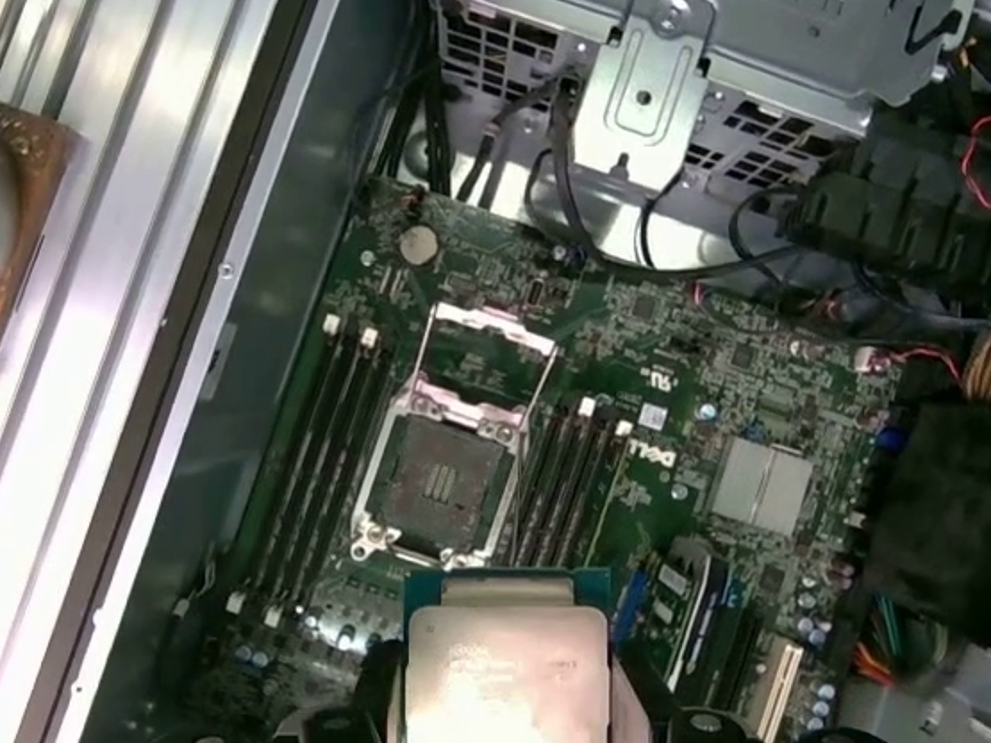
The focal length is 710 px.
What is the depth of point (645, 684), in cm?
12.9
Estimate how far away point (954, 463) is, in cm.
31.1
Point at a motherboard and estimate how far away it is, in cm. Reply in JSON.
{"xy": [499, 402], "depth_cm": 37.2}
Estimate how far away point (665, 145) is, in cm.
29.5
